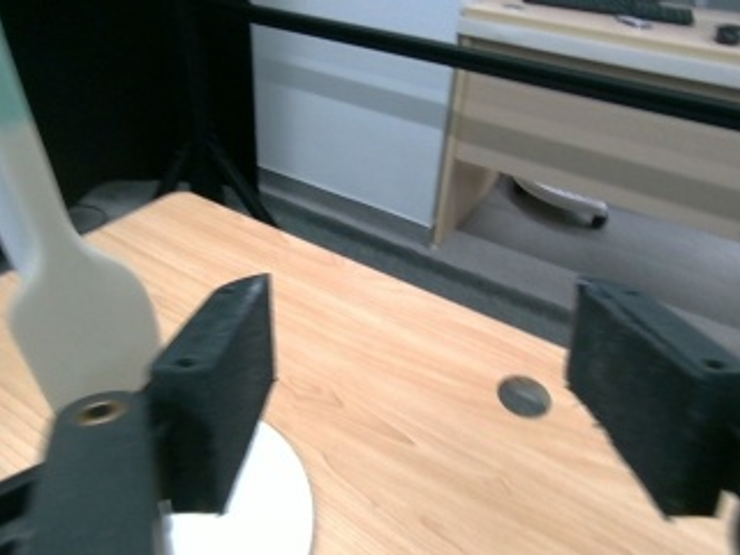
Input: In this picture, how far from the camera is the surface at (674, 475) (meters)? Format: JSON
Output: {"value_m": 0.07}
Input: The surface at (294, 56) and the surface at (674, 475): distance (meters)? Format: JSON
Output: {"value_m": 1.72}
Input: whether the surface at (498, 343) is farther from the viewer than the surface at (463, 232)
Format: JSON
Output: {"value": false}
Input: Let me know the depth of the surface at (729, 343). Report lengths in meters. Format: JSON
Output: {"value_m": 1.41}
Input: Say which is more distant from the camera: the surface at (590, 89) or the surface at (366, 176). Format: JSON
Output: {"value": "surface at (366, 176)"}
Input: Range to the surface at (294, 56) (meters)? Format: JSON
Output: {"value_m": 1.60}
